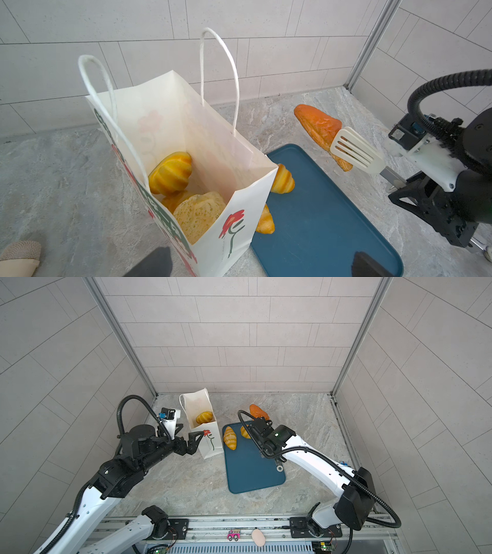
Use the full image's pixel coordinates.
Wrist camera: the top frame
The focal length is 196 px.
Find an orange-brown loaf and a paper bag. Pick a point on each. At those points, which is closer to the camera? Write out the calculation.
Orange-brown loaf: pixel (318, 124), depth ~ 36.2 cm
Paper bag: pixel (249, 200), depth ~ 21.8 cm
Compare the depths: 21.8 < 36.2
Answer: paper bag
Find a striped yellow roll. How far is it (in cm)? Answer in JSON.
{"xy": [170, 173], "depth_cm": 36.9}
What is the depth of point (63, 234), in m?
0.36
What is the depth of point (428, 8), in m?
0.62
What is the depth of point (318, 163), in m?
0.57
